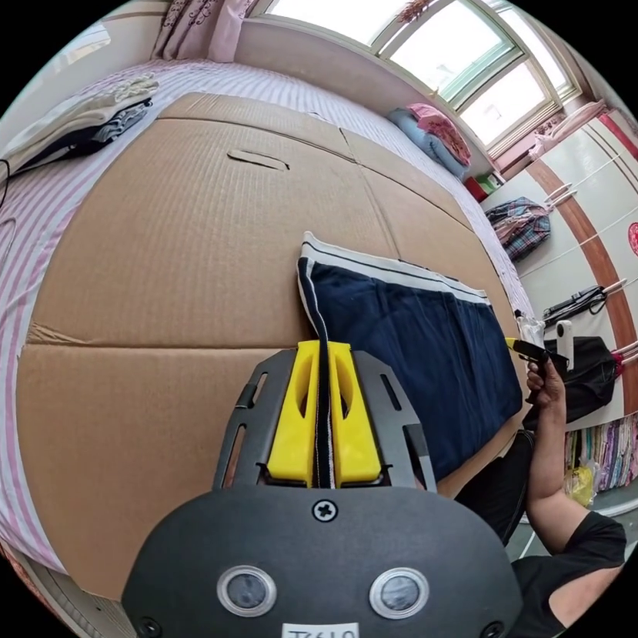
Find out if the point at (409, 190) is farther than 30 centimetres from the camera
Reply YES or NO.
YES
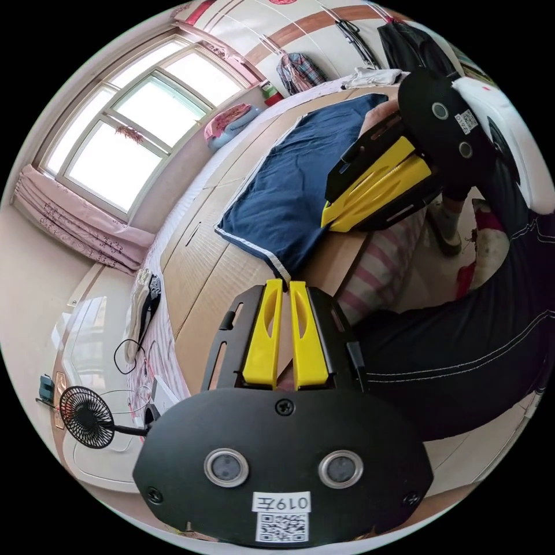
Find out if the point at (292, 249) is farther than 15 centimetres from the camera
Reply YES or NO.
YES
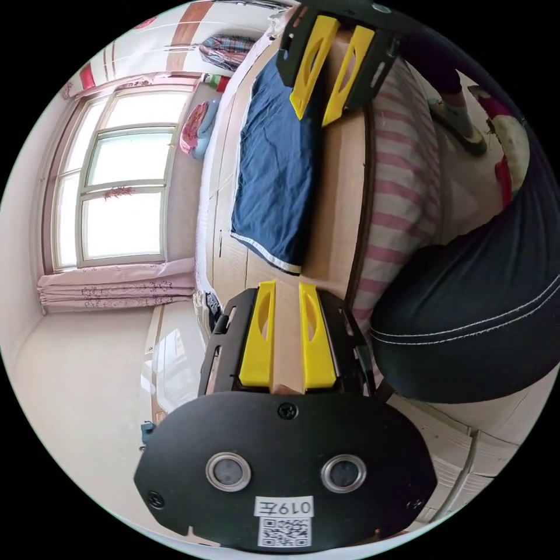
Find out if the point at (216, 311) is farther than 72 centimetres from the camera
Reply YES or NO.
YES
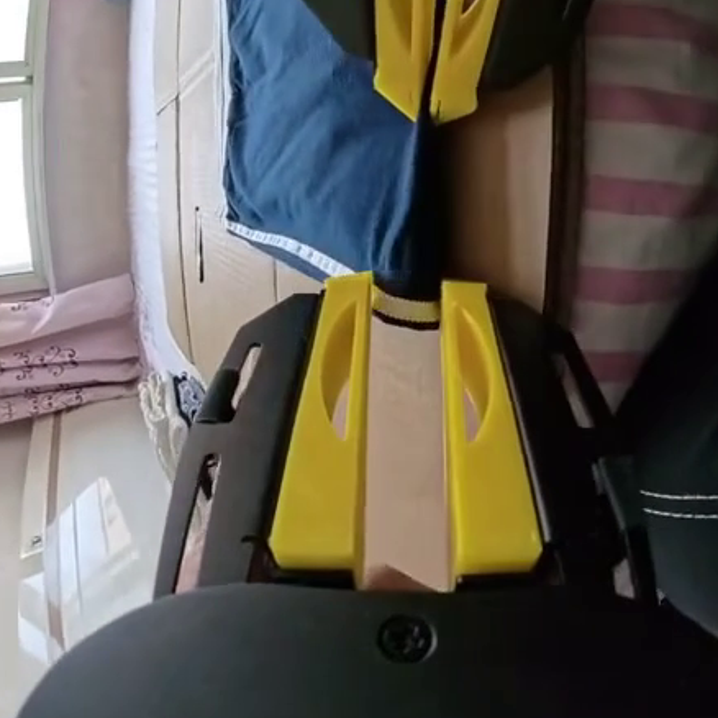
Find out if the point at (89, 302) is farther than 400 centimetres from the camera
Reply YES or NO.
NO
